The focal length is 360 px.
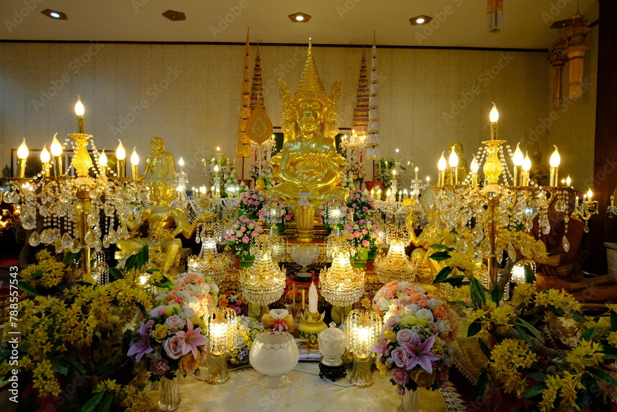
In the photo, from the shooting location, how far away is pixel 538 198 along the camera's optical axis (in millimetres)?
1725

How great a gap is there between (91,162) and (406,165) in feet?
20.6

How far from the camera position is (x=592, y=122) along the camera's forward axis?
566cm

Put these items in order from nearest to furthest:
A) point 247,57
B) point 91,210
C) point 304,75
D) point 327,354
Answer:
point 91,210 → point 327,354 → point 304,75 → point 247,57

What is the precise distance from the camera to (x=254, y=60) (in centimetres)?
717

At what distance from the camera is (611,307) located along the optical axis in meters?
1.47

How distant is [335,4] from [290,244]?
4.17 m

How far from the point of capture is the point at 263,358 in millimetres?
2068

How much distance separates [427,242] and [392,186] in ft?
6.24

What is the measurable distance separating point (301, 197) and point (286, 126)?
1.24 metres

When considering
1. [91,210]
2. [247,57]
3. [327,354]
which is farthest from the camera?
[247,57]

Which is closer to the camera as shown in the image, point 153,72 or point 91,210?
point 91,210

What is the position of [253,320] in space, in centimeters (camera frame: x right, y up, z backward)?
(-44, -90, -287)

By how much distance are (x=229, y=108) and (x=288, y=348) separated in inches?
236

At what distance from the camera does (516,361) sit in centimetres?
141

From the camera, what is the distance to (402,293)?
6.88 feet

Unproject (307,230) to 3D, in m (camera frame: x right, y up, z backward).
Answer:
(-0.01, -0.26, -3.96)

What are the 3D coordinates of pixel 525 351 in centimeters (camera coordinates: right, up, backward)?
(86, -58, -144)

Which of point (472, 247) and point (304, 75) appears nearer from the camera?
point (472, 247)

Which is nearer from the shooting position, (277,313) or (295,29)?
(277,313)

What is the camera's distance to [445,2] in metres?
5.62

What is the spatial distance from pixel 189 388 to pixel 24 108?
298 inches

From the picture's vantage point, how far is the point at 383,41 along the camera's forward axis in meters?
7.03
